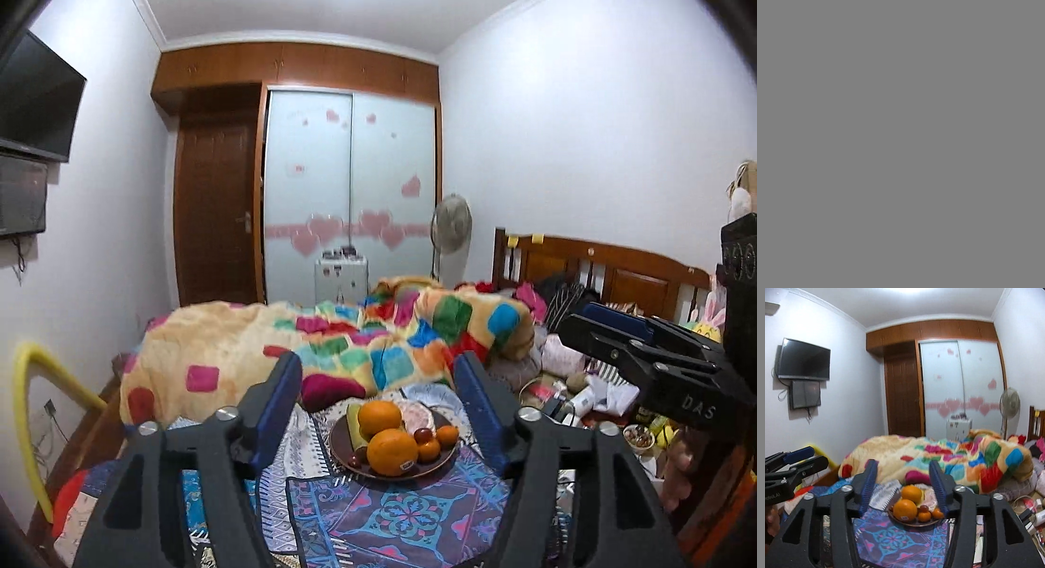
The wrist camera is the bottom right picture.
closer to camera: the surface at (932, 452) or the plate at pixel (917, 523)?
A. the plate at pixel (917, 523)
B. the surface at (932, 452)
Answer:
A
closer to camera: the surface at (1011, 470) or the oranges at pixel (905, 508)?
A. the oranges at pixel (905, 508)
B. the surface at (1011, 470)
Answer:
A
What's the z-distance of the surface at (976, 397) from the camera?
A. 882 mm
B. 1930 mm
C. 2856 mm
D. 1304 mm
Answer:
B
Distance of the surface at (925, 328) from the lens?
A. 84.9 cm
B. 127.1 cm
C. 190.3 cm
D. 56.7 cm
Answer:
C
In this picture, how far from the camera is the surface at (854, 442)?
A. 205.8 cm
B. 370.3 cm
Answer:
A
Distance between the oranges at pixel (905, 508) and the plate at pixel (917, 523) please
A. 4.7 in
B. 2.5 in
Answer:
B
